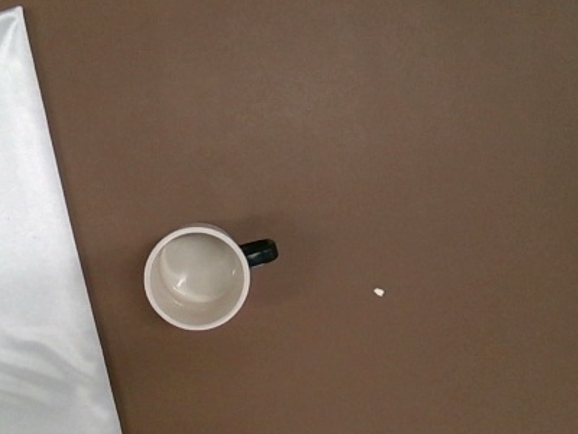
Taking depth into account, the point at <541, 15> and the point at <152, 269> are 46.1 cm apart.
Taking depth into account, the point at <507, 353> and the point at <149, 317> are 38.8 cm apart.
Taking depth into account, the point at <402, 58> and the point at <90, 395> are 47.9 cm apart.
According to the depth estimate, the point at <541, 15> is 60.0 cm from the camera.
